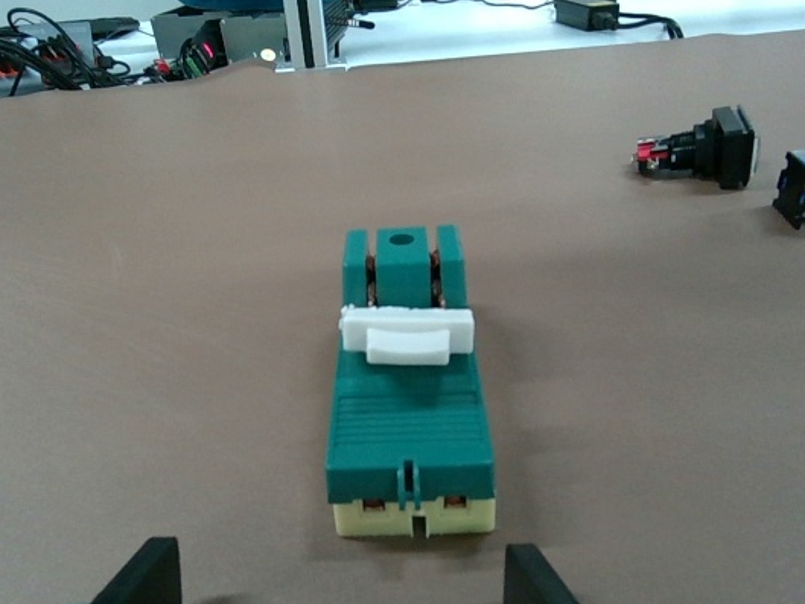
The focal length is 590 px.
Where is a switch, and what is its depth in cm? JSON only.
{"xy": [410, 393], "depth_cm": 16.9}
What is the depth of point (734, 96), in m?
0.476
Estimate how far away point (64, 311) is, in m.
0.279
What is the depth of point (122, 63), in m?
0.781
